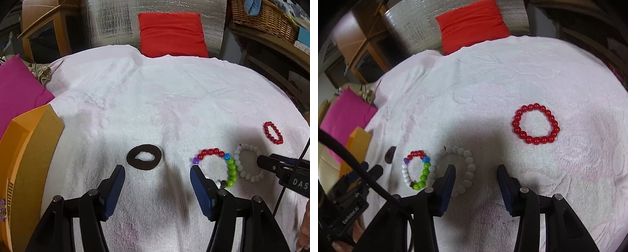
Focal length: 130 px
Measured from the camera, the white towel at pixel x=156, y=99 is 26.2 cm away.
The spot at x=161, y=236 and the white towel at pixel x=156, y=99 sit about 23.8 cm from each other.
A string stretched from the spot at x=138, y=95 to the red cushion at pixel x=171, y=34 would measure 58.2 cm.
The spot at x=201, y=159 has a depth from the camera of 16.7 cm.
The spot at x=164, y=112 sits 23.3 cm from the camera.
